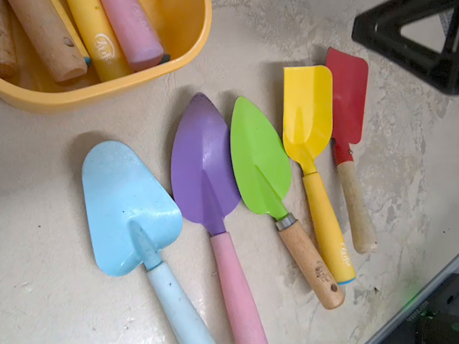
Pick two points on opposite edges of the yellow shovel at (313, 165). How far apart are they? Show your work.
True size ≈ 17.9 cm
Edge pixels: (302, 67), (325, 262)
Size in the image = √((325 − 302)² + (262 − 67)²) = 196 px
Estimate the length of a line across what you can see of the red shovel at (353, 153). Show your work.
True size ≈ 20.0 cm
Edge pixels: (346, 54), (362, 253)
Size in the image = √((362 − 346)² + (253 − 54)²) = 200 px
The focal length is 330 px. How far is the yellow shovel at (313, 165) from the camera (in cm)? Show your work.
Depth = focal length × true size ÷ size in the image = 330 × 17.9 ÷ 196 = 30.1 cm
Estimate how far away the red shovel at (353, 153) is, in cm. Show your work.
Depth = focal length × true size ÷ size in the image = 330 × 20.0 ÷ 200 = 33.0 cm
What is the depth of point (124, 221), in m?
0.245
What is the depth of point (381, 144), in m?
0.398
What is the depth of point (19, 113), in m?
0.231
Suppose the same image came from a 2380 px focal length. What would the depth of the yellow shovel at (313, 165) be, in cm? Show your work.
Depth = focal length × true size ÷ size in the image = 2380 × 17.9 ÷ 196 = 217.4 cm
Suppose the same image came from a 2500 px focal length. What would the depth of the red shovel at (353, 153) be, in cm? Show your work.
Depth = focal length × true size ÷ size in the image = 2500 × 20.0 ÷ 200 = 250.0 cm
